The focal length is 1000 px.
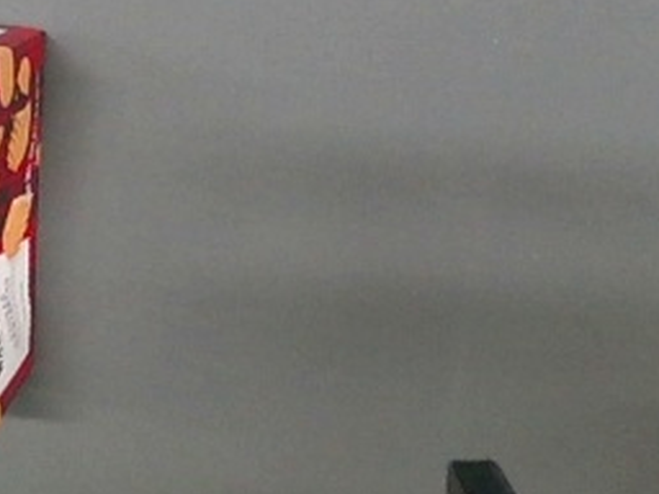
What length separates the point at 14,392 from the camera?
1.982 ft

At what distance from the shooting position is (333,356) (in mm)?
593

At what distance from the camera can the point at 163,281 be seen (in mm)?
565

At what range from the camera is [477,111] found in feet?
1.80

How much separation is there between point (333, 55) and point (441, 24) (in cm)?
5.9

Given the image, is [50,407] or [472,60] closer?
[472,60]

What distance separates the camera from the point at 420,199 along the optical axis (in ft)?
1.84

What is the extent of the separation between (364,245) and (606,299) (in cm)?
14.3

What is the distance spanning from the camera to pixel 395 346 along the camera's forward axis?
59.4 centimetres

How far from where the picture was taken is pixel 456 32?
1.741 ft

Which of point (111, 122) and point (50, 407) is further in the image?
point (50, 407)

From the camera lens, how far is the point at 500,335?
597mm

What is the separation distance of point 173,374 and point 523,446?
22.2cm

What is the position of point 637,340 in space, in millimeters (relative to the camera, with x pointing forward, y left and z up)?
(606, -176, -52)

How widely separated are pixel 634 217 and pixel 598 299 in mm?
52

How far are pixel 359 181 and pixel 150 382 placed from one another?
0.557 feet

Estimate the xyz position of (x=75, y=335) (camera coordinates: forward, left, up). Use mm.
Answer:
(572, 147, -51)

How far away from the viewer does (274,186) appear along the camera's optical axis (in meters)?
0.55

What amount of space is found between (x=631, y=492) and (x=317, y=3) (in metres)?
0.36

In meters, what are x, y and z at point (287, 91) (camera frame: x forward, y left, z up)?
(0.533, 0.023, 0.084)
